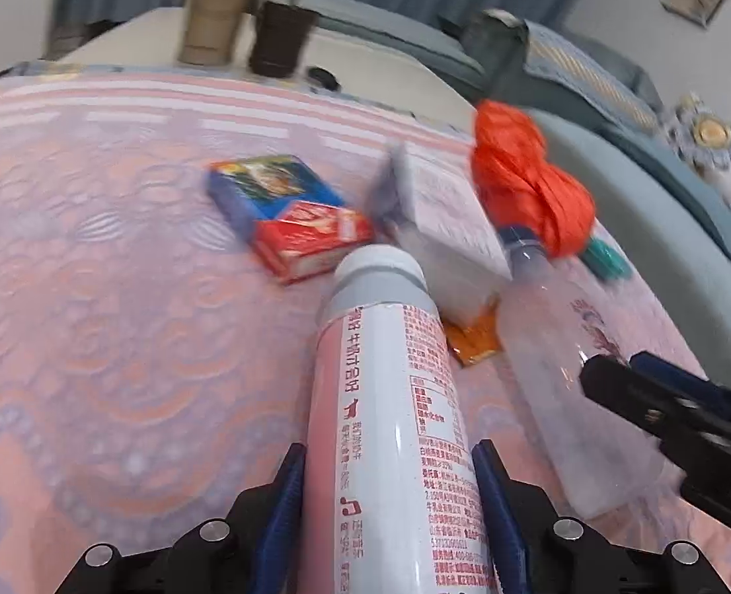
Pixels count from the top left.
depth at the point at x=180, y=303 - 6 inches.
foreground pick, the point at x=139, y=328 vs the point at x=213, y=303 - The point at x=139, y=328.
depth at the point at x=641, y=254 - 26 inches.
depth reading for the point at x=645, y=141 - 40 inches.
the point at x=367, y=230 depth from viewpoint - 8 inches.
